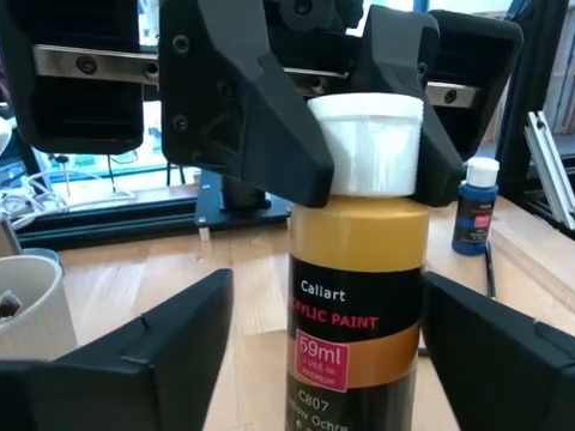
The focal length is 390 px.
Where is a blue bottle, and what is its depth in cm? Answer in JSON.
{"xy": [477, 206], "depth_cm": 38.4}
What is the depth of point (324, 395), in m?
0.095
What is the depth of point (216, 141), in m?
0.138
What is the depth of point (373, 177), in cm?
8.8
